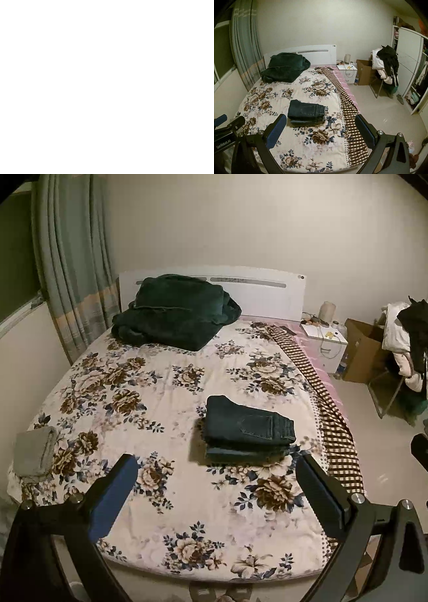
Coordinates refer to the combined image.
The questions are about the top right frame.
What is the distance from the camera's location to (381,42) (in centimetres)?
156.4

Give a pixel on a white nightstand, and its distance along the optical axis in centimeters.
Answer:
(349, 73), 178.4 centimeters

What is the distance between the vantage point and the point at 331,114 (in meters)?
0.81

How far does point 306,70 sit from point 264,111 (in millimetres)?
1144

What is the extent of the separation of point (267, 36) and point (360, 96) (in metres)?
2.68

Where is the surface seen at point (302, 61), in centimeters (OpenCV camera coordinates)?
(-37.6, -62.0, 164.8)

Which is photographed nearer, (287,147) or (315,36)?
(287,147)

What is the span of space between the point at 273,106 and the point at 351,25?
223.3 centimetres

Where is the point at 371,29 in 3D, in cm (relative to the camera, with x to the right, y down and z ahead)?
(134.7, -159.2, 136.0)

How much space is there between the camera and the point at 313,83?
1280 millimetres

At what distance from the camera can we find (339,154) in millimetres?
516

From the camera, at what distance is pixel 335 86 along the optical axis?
3.872 ft

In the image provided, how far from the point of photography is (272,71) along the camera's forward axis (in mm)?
1296

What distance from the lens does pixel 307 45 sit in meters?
1.67

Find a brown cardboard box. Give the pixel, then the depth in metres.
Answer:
[365,72], 1.751 metres

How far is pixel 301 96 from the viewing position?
3.458 ft

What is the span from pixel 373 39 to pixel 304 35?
1810mm

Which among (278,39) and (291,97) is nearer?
(291,97)

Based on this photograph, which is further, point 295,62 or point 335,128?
point 295,62

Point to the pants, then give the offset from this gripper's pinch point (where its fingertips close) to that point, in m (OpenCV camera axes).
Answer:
[306, 112], offset (-0.121, 0.149, 0.549)

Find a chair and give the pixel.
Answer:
(380,85)
